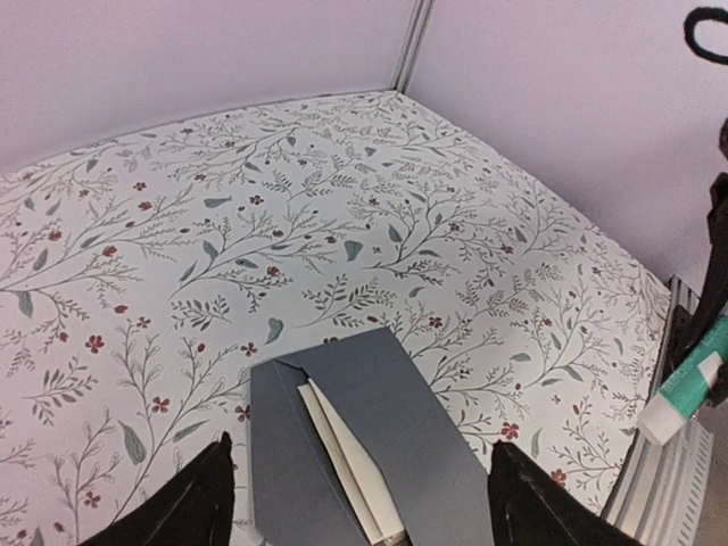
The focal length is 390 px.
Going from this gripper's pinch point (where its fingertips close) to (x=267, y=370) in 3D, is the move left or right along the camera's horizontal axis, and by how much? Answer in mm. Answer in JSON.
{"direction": "left", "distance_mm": 68}

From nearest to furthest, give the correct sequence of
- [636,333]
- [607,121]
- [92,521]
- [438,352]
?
[92,521]
[438,352]
[636,333]
[607,121]

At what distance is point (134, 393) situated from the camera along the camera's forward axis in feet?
0.790

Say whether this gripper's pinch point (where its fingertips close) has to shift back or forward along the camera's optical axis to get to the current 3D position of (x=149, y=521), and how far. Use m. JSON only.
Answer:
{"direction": "back", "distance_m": 0.039}

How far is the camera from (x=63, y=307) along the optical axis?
0.267m

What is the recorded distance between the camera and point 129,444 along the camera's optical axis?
21.4 centimetres

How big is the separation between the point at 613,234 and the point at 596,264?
0.187 metres

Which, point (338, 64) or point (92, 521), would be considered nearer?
point (92, 521)

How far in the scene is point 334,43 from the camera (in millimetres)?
653

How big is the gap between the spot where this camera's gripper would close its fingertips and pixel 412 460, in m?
0.181

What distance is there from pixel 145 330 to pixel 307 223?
8.05 inches

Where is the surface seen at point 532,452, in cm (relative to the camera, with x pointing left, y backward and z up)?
(-14.6, -28.1, -15.6)

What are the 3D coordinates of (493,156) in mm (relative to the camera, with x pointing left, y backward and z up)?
(-249, -680, 209)

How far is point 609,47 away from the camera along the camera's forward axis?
0.506 metres

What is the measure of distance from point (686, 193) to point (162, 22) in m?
0.875

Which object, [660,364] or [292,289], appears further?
[660,364]

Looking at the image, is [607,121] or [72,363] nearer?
[72,363]

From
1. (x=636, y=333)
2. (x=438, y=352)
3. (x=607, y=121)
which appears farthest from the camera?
(x=607, y=121)

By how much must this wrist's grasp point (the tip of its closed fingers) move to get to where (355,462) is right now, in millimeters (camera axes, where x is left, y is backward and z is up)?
(4, -142, -77)

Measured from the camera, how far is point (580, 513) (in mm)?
56

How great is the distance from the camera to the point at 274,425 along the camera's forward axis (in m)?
0.251

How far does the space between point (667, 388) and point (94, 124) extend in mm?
656

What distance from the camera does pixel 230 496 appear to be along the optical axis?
89 millimetres

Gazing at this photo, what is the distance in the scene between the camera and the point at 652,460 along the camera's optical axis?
0.950 feet

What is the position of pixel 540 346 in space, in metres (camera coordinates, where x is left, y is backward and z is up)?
(-0.187, -0.369, -0.082)

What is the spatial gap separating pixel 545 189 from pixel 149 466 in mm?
702

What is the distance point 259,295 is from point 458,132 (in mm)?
561
